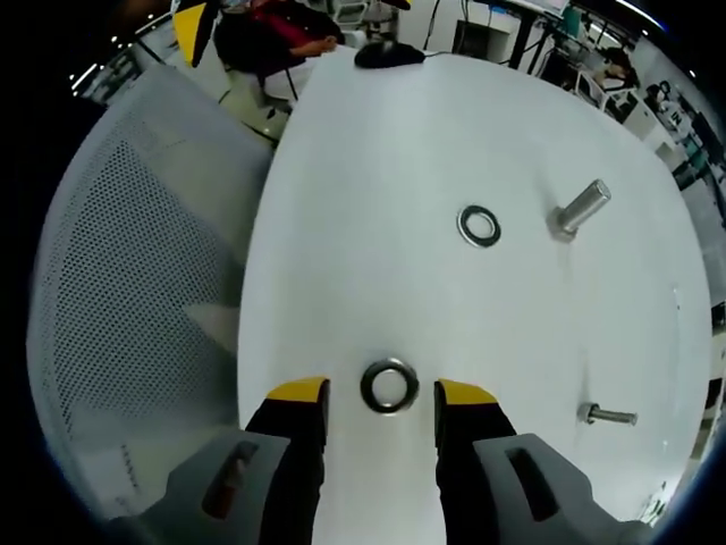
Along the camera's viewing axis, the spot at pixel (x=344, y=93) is 22.5 cm out.
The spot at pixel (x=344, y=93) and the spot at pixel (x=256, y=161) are 13.7 cm apart.
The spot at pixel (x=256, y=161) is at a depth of 19.3 cm.
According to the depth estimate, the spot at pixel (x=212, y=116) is 13.6 cm from the camera.
